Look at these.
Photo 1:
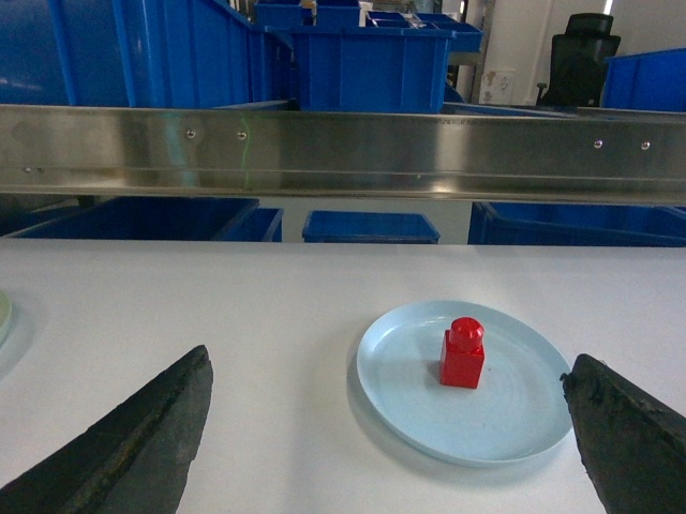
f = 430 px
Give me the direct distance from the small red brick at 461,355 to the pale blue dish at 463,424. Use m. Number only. 0.053
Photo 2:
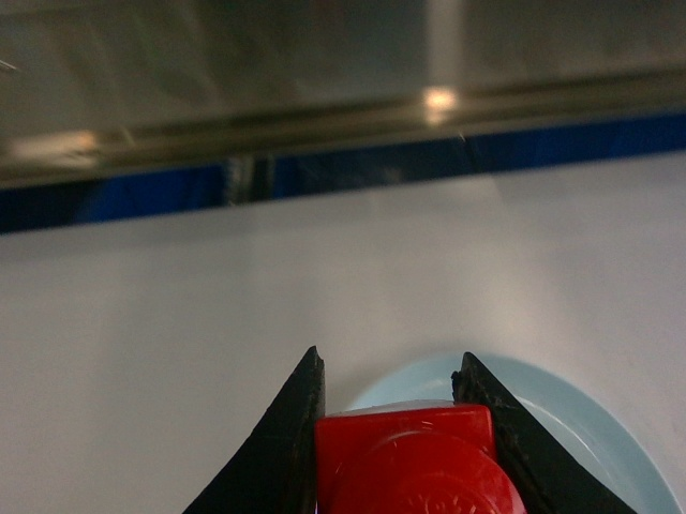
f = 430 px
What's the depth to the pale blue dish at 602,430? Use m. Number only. 0.222
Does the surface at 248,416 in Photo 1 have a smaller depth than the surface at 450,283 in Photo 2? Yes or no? No
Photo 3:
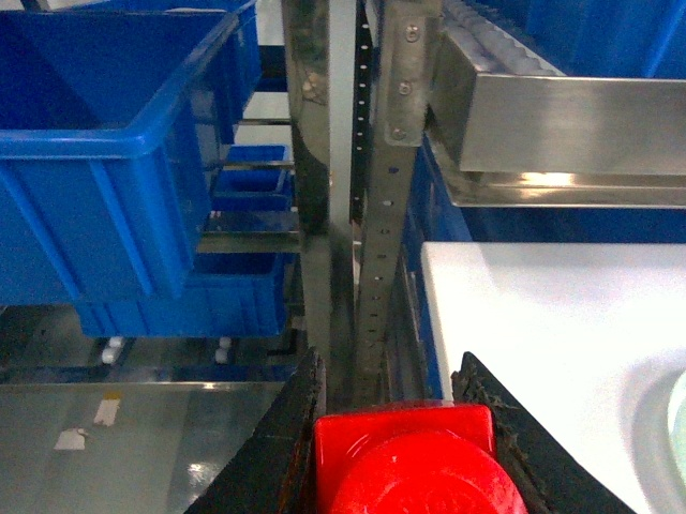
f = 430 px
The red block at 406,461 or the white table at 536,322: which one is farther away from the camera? white table
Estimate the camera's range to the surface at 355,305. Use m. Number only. 0.722
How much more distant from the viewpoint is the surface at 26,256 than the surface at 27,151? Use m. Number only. 0.067
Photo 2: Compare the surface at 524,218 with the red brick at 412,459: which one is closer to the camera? red brick at 412,459
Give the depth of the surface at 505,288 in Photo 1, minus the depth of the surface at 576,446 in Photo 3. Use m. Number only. 0.217
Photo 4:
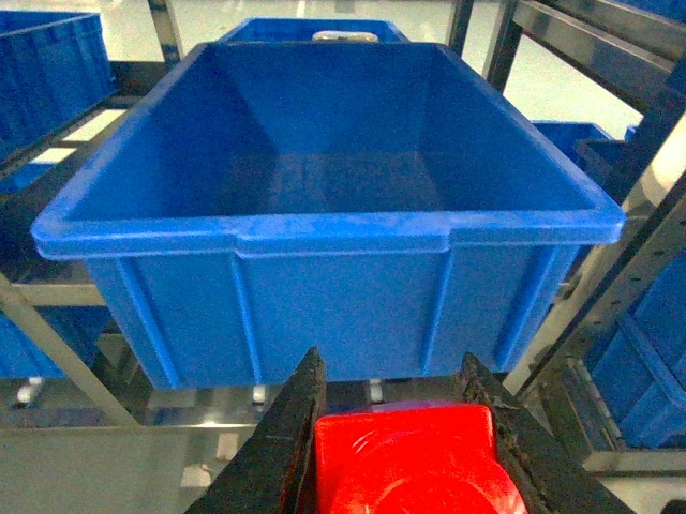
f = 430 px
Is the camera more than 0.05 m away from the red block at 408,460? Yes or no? Yes
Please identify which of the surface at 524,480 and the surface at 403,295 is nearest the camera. surface at 524,480
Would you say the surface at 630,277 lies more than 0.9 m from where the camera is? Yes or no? No
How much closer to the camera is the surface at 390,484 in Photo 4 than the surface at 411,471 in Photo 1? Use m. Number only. 0.237
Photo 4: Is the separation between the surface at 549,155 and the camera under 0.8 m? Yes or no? Yes
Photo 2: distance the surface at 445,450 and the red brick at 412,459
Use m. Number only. 0.006
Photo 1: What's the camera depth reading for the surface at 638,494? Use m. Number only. 0.078
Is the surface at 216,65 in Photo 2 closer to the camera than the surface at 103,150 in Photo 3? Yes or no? Yes
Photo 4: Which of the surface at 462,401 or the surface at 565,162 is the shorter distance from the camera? surface at 462,401
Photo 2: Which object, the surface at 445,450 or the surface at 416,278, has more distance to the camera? surface at 416,278
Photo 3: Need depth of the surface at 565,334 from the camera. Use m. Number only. 0.358
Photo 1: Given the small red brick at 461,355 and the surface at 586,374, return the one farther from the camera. small red brick at 461,355
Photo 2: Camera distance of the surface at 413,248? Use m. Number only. 0.307
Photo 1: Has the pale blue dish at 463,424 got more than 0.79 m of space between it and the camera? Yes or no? No
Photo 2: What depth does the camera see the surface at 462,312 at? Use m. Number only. 0.276
